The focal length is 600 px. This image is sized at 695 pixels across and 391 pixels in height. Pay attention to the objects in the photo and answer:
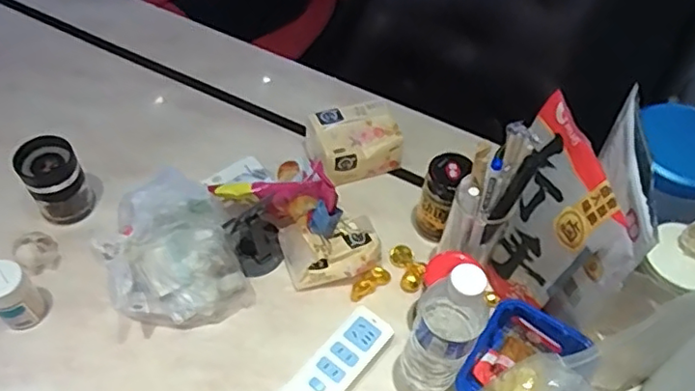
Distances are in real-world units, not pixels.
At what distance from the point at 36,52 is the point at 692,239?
989 mm

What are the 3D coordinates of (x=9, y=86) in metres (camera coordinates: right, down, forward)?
(-0.540, -0.173, 0.963)

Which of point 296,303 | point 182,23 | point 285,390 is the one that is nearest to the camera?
point 285,390

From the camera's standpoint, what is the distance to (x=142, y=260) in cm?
72.8

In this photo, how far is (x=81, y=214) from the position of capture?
81.8cm

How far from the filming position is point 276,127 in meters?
0.96

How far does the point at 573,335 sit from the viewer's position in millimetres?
700

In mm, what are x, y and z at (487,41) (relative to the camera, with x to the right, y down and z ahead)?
(277, -303, 1202)

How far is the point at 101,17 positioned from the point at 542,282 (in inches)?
34.82

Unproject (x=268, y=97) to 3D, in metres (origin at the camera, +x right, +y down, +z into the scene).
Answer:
(-0.134, -0.167, 1.029)

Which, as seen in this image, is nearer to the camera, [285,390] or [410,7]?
[285,390]

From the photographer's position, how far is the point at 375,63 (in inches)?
52.55

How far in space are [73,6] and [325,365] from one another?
82.2cm

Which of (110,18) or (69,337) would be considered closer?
(69,337)

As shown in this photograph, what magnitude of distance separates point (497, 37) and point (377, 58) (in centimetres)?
26.6

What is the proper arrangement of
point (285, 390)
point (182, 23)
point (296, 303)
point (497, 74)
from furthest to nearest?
point (497, 74)
point (182, 23)
point (296, 303)
point (285, 390)

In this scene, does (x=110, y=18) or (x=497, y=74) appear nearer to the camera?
(x=110, y=18)

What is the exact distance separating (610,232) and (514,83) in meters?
0.69

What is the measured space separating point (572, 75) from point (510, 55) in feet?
2.56

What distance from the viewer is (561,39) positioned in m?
1.16

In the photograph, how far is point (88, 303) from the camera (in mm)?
745

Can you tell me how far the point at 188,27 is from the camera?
3.515 ft

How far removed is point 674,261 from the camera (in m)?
0.66
